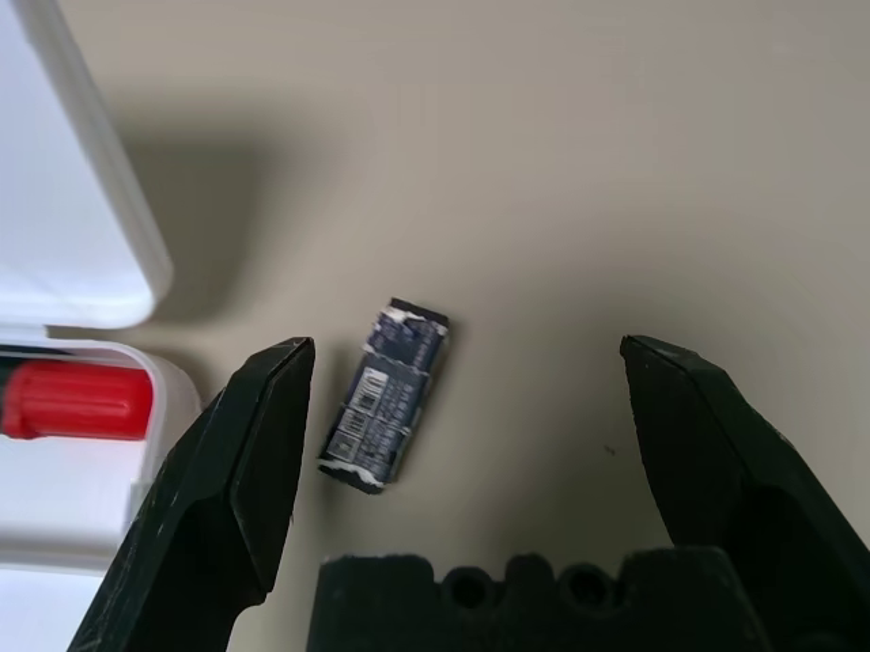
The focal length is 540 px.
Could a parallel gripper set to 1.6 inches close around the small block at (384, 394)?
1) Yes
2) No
1

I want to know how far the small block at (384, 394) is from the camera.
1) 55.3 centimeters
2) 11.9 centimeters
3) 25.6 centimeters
2

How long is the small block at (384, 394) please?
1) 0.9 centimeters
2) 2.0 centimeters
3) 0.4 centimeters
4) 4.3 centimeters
4

